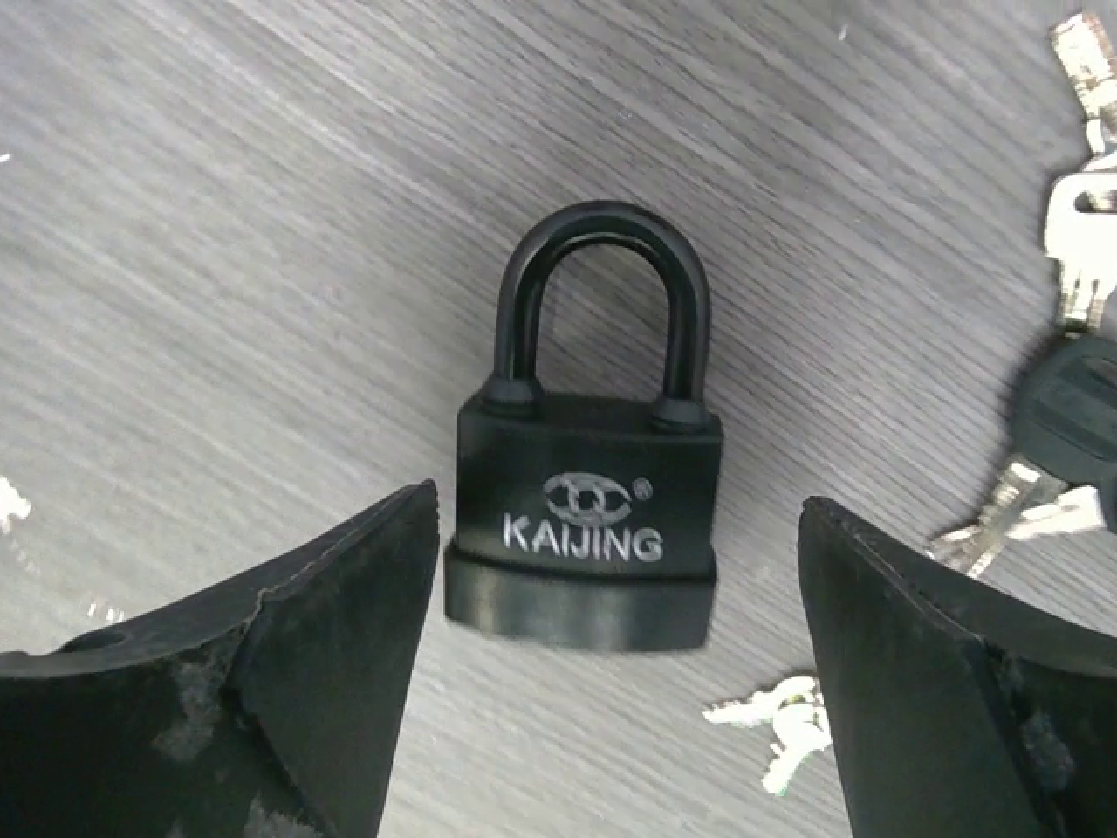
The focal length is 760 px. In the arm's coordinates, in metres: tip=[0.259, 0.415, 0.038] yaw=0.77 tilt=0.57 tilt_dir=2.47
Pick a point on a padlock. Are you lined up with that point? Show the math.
Padlock: pixel (587, 470)
Spot straight below the gripper: (610, 506)
Error right in the image ≈ -0.004 m
Error up in the image ≈ 0.008 m
Image right, in the arm's axes = (cos(yaw), sin(yaw)) = (cos(0.77), sin(0.77)) = (0.718, 0.696)
Image up, in the arm's axes = (-sin(yaw), cos(yaw)) = (-0.696, 0.718)
Move = error right × image right + error up × image up = -0.004 × (0.718, 0.696) + 0.008 × (-0.696, 0.718) = (-0.008, 0.003) m
Goal = tip + move = (0.259, 0.415) + (-0.008, 0.003) = (0.251, 0.418) m
Length of the move = √((-0.008)² + 0.003²) = 0.009 m
Lined up (within 0.02 m)? 0.009 < 0.02, so yes
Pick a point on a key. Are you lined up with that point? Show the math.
Key: pixel (1096, 240)
Spot straight below the gripper: (610, 506)
Error right in the image ≈ 0.094 m
Error up in the image ≈ 0.051 m
Image right, in the arm's axes = (cos(yaw), sin(yaw)) = (cos(0.77), sin(0.77)) = (0.718, 0.696)
Image up, in the arm's axes = (-sin(yaw), cos(yaw)) = (-0.696, 0.718)
Move = error right × image right + error up × image up = 0.094 × (0.718, 0.696) + 0.051 × (-0.696, 0.718) = (0.032, 0.102) m
Goal = tip + move = (0.259, 0.415) + (0.032, 0.102) = (0.291, 0.517) m
Length of the move = √(0.032² + 0.102²) = 0.107 m
Lined up (within 0.02 m)? 0.107 ≥ 0.02, so no
